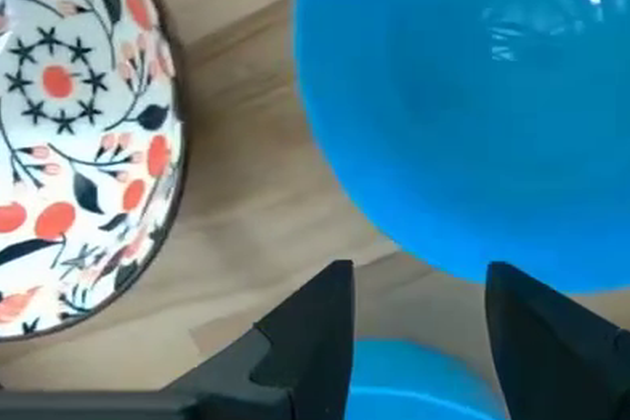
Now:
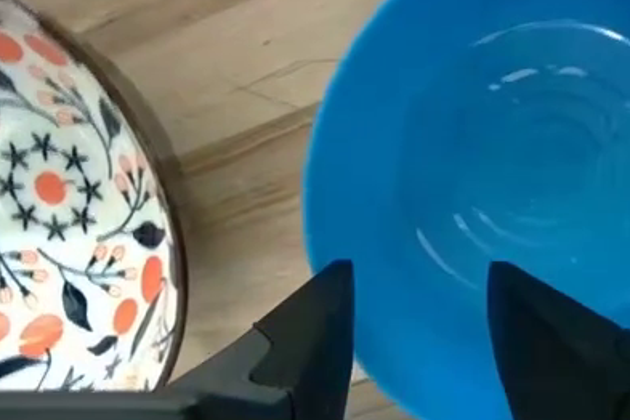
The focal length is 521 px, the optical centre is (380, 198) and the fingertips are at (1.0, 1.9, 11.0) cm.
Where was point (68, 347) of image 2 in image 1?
[80, 228]
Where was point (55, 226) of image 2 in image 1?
[63, 120]
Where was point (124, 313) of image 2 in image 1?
[132, 192]
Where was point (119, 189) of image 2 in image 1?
[123, 78]
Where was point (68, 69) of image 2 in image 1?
out of view
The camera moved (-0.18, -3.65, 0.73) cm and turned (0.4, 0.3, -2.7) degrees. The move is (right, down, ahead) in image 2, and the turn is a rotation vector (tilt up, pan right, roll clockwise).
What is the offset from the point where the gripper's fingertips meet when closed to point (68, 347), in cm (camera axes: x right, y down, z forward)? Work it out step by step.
In image 1: (80, 228)
Lens distortion: small
With the camera's turn undone = (80, 228) rotated by (-0.4, -0.3, 2.7) degrees = (75, 217)
Shift in y = 217 - 347 = -130 px
Pixels from centre = 217 - 198 = 19 px
Depth = (focal length * move down - pixels from centre * move ahead) / shift = (521 * (-3.65) - 19 * 0.73) / (-130) = (-1901.65 - 13.87) / (-130) = -1915.52 / (-130) = 14.7 cm
Right of the camera = (x - centre x) * depth / focal length = (68 - 380) * 14.7 / 521 = -8.8 cm
Down from the camera = (y - centre y) * depth / focal length = (347 - 198) * 14.7 / 521 = 4.2 cm
From the fingertips = (right, down, depth) - fingertips = (-8.8, 4.2, 14.7) - (1.0, 1.9, 11.0) = (-9.8, 2.3, 3.7) cm
Would closing now pinch that exact spot? no
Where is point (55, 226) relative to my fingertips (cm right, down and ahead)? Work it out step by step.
In image 1: (63, 120)
Lens distortion: small
With the camera's turn undone = (63, 120) rotated by (-0.4, -0.3, 2.7) degrees = (64, 109)
Shift in y = 109 - 226 = -117 px
Pixels from centre = 109 - 198 = -89 px
Depth = (focal length * move down - pixels from centre * move ahead) / shift = (521 * (-3.65) - (-89) * 0.73) / (-117) = (-1901.65 - (-64.97)) / (-117) = -1836.68 / (-117) = 15.7 cm
Right of the camera = (x - centre x) * depth / focal length = (55 - 380) * 15.7 / 521 = -9.8 cm
Down from the camera = (y - centre y) * depth / focal length = (226 - 198) * 15.7 / 521 = 0.8 cm
From the fingertips = (right, down, depth) - fingertips = (-9.8, 0.8, 15.7) - (1.0, 1.9, 11.0) = (-10.8, -1.1, 4.7) cm
Would closing now pinch that exact spot? no
